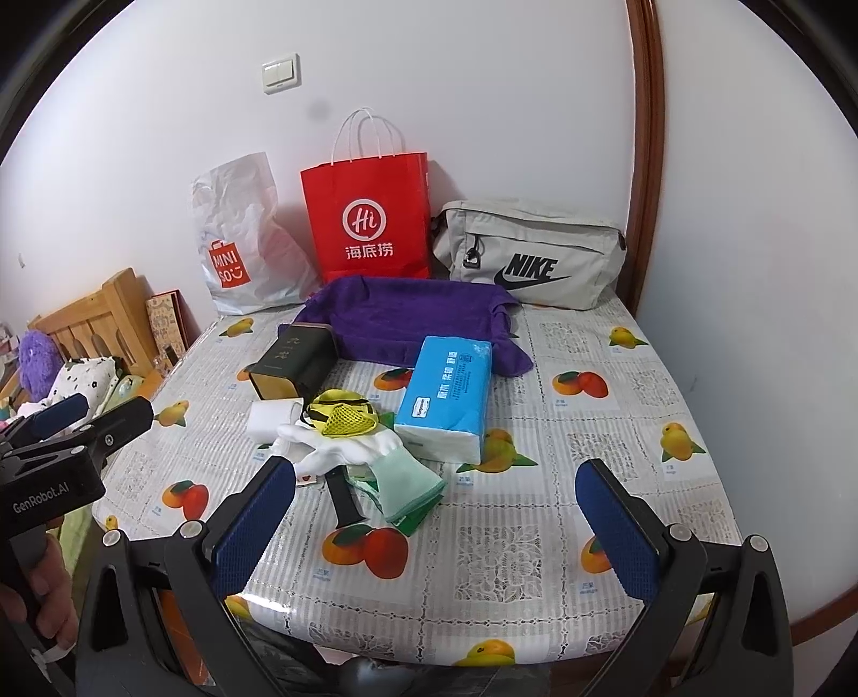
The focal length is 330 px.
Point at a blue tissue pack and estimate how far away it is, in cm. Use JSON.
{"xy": [448, 397], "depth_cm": 34.6}
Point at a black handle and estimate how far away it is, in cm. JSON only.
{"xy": [343, 498], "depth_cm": 30.9}
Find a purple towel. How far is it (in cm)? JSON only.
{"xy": [413, 316], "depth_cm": 58.3}
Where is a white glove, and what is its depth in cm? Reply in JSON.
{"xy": [343, 448], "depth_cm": 29.9}
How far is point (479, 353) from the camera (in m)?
0.40
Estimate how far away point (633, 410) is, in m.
0.39
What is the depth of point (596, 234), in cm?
53.5
